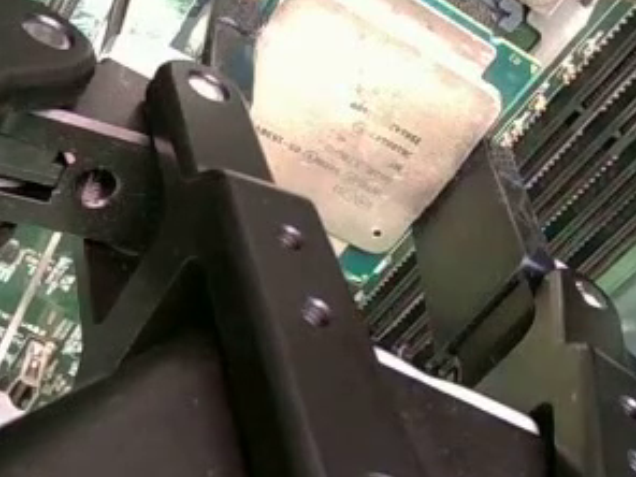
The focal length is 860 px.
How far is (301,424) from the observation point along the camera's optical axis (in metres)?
0.069

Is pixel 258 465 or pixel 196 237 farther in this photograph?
pixel 196 237

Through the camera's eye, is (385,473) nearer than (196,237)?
Yes

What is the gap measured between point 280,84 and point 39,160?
5.2 cm

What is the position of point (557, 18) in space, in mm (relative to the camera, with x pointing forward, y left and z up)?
(162, -45, 41)

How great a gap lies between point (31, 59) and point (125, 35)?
60 mm

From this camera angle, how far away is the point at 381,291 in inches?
7.85

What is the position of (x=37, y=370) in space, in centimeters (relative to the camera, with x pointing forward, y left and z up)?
(21.1, 7.0, -3.3)

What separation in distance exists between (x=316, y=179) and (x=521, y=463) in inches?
3.03

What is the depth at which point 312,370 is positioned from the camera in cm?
7.5

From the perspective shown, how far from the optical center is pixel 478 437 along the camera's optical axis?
0.092 m

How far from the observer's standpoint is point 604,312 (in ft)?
0.413

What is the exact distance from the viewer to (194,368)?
0.078 metres

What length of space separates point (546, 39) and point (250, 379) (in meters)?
0.114

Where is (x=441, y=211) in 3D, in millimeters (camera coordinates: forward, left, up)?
(159, -23, 5)

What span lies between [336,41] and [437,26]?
0.057 feet

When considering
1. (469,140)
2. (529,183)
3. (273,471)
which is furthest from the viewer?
(529,183)

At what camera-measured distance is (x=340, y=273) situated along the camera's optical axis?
9.1 cm

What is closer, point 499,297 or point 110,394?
point 110,394

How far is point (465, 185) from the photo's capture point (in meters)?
0.155

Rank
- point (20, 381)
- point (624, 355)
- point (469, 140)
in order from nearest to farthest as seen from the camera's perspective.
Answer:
point (624, 355)
point (469, 140)
point (20, 381)

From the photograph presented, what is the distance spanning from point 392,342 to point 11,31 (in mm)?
128

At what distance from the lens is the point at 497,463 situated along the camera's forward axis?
3.53 inches
